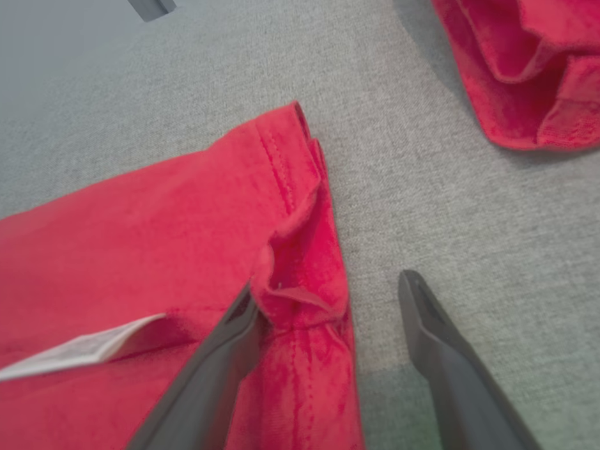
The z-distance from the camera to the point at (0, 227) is 14.5 centimetres.
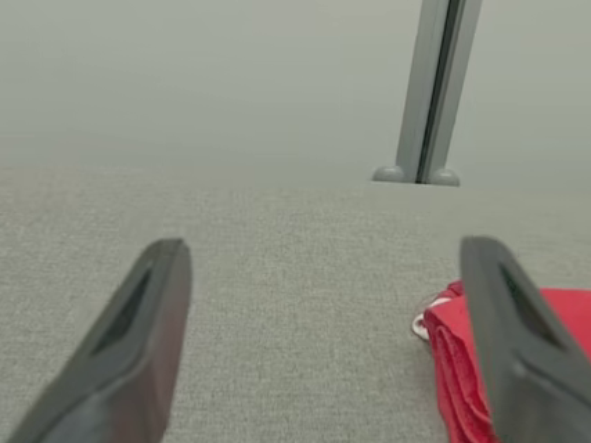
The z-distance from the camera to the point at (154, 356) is 8.4 centimetres.
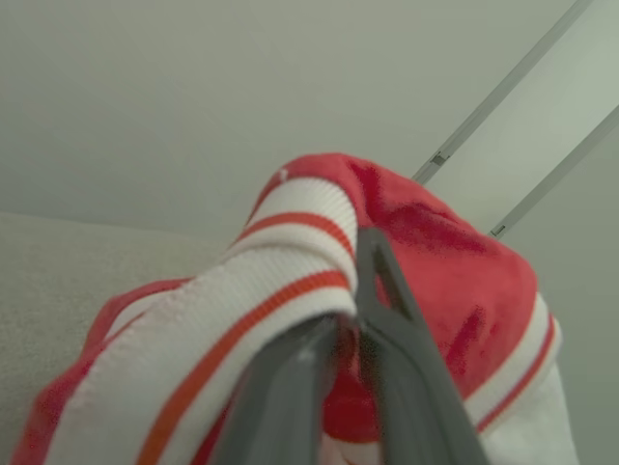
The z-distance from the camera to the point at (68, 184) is 75.1 centimetres.
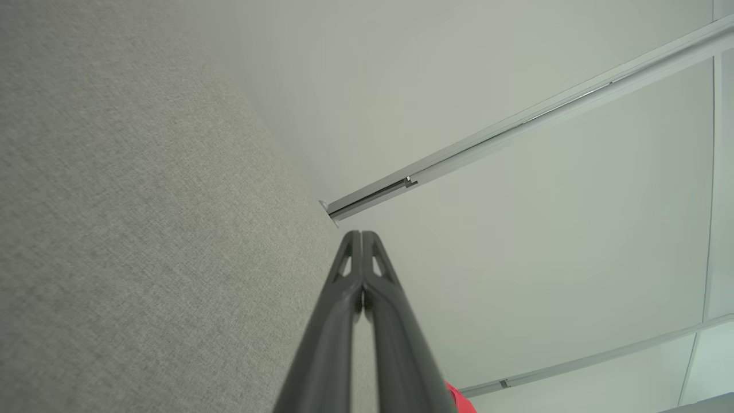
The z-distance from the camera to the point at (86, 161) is 15.4 centimetres.
